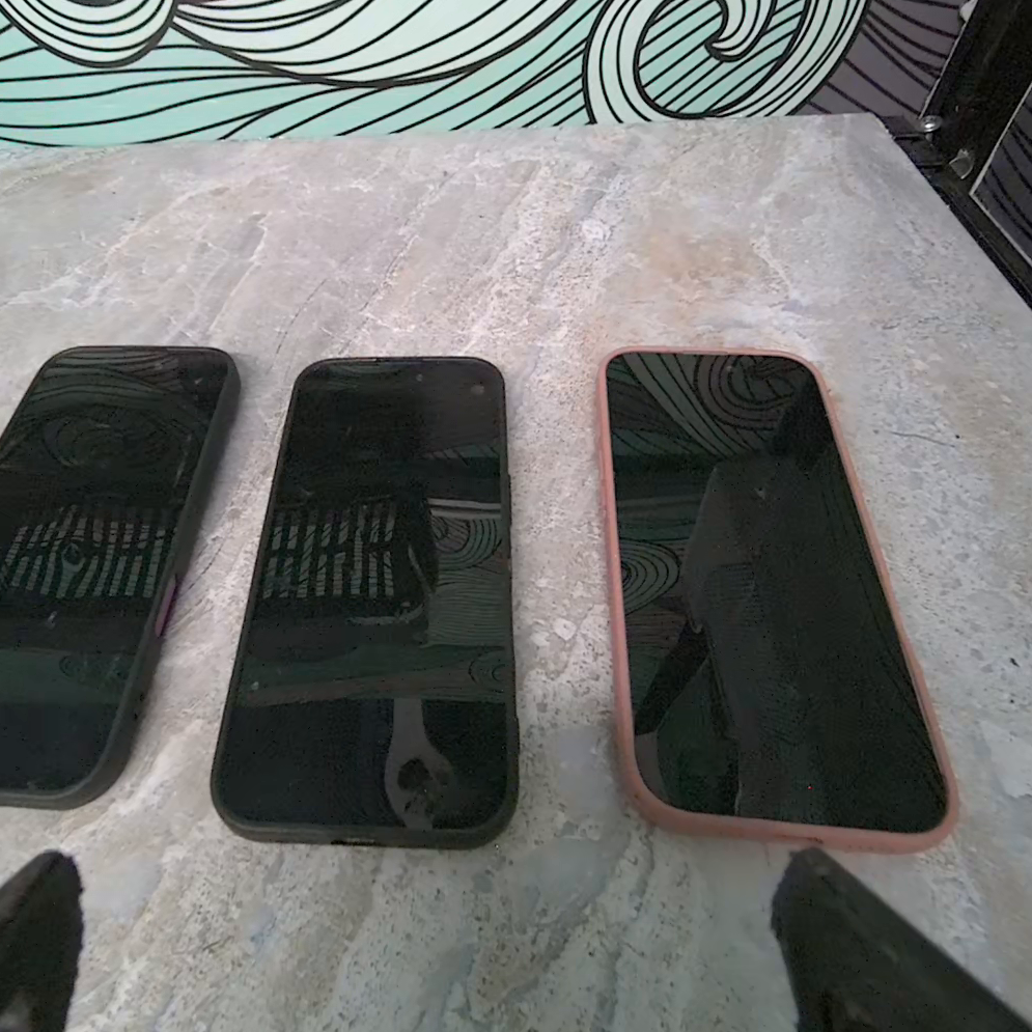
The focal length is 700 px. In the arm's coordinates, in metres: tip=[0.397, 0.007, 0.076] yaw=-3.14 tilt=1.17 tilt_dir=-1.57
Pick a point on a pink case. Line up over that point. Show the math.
Pink case: at (742, 827)
Spot straight below the gripper: (418, 980)
Gap right in the image ≈ 0.073 m
Gap up in the image ≈ 0.026 m
Image right, in the arm's axes = (cos(yaw), sin(yaw)) = (cos(-3.14), sin(-3.14)) = (-1.000, -0.002)
Image up, in the arm's axes = (-sin(yaw), cos(yaw)) = (0.002, -1.000)
Move = gap right * image right + gap up * image up = 0.073 * (-1.000, -0.002) + 0.026 * (0.002, -1.000) = (-0.073, -0.026) m
New position = tip + move = (0.397, 0.007) + (-0.073, -0.026) = (0.324, -0.019) m
Length of the move = sqrt((-0.073)^2 + (-0.026)^2) = 0.077 m
Lined up before moving (within 0.02 m)? 0.077 >= 0.02, so no
